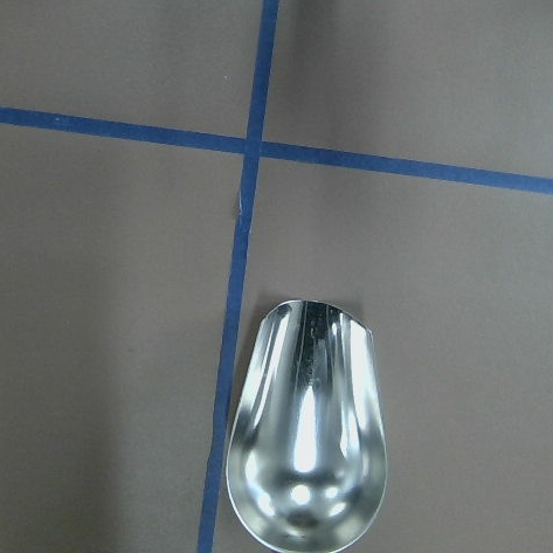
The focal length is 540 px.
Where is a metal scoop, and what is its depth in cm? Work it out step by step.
Position in the image: (305, 456)
Edge pixels: (233, 426), (382, 426)
Span in pixels = 382 − 233 = 149 px
True span ≈ 9.6 cm
Distance from the camera = focal length × true span / span in pixels = 540 × 9.6 / 149 = 34.8 cm
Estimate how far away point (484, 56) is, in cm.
35.4
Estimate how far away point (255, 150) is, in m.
0.346
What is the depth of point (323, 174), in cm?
35.0
